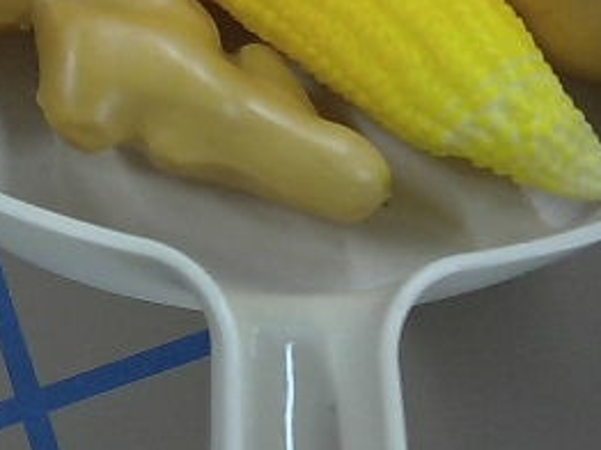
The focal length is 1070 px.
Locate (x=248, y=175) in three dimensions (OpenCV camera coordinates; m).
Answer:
(-0.011, -0.010, 0.218)

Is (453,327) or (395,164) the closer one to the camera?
(395,164)

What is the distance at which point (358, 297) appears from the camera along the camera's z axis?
0.162 m

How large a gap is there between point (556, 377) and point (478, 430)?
0.038m

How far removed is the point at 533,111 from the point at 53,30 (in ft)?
0.319

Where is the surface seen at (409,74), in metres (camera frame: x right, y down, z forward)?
(0.022, -0.031, 0.220)

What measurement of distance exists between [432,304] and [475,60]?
0.223 metres

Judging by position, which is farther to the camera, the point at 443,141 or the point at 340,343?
the point at 443,141

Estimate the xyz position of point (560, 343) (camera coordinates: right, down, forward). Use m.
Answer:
(0.103, 0.047, 0.431)

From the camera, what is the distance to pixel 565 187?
22.4cm

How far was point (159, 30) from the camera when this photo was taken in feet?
0.697

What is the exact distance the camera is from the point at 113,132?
20.9 centimetres

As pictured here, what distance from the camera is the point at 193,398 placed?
1.358 ft

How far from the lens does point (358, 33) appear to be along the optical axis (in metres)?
0.220

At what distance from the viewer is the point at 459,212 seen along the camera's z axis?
0.758ft

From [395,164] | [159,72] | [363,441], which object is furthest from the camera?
[395,164]

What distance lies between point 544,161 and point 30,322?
0.829ft

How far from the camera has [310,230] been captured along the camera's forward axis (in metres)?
0.226

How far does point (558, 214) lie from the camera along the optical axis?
0.742 feet

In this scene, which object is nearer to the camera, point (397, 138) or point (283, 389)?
point (283, 389)

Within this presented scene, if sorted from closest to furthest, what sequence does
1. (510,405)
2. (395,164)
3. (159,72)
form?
1. (159,72)
2. (395,164)
3. (510,405)

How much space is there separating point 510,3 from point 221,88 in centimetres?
6.7

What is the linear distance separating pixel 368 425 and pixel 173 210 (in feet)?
0.283
